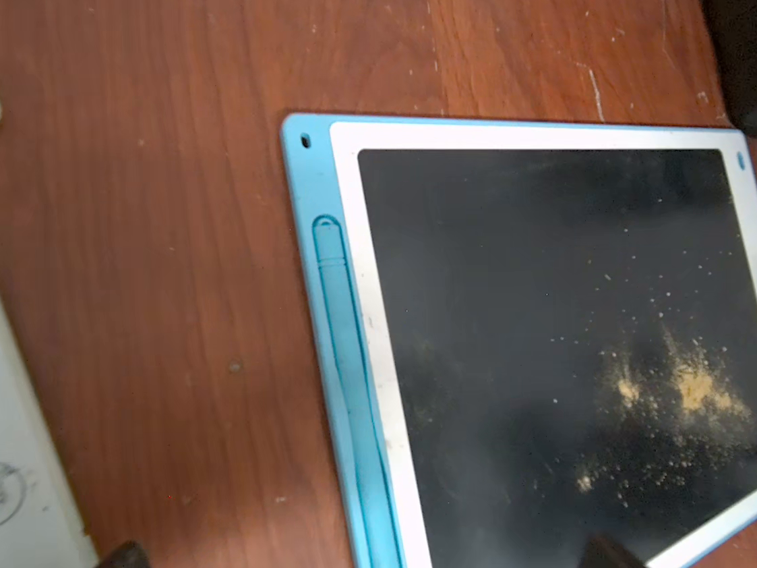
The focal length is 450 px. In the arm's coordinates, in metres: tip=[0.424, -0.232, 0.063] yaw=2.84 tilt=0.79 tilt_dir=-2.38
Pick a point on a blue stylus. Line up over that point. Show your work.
Blue stylus: at (354, 414)
Spot straight below the gripper: (302, 506)
Gap right in the picture ≈ 0.015 m
Gap up in the picture ≈ 0.025 m
Picture right, in the arm's axes = (cos(yaw), sin(yaw)) = (cos(2.84), sin(2.84)) = (-0.955, 0.297)
Picture up, in the arm's axes = (-sin(yaw), cos(yaw)) = (-0.297, -0.955)
Move = gap right × picture right + gap up × picture up = 0.015 × (-0.955, 0.297) + 0.025 × (-0.297, -0.955) = (-0.022, -0.019) m
Goal = tip + move = (0.424, -0.232) + (-0.022, -0.019) = (0.402, -0.251) m
Length of the move = √((-0.022)² + (-0.019)²) = 0.029 m
Lined up before the move (within 0.02 m)? 0.029 ≥ 0.02, so no
